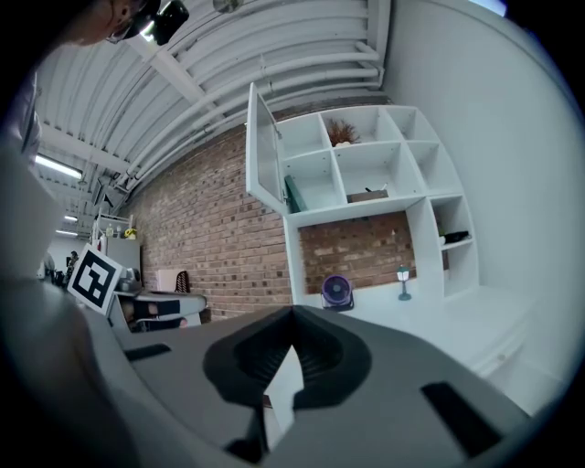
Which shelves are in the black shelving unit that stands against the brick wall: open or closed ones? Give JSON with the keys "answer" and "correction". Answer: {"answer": "Many of its compartments are open, and there is a door swung open on the left side", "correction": "The shelving unit is white, not black"}
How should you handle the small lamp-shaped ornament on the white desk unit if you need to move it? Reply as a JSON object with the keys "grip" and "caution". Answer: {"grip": "Close gently around the slim post and keep it upright", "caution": "Avoid squeezing the lantern-like top, which could be fragile, and set it down slowly on its base"}
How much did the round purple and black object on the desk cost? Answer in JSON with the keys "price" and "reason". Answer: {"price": null, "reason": "I can't tell what it cost, as the photo doesn't show a price"}
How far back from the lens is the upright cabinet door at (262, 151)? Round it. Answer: 46 cm
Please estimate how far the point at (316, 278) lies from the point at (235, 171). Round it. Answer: 112 cm
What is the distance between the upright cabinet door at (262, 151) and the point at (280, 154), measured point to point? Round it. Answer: 26 cm
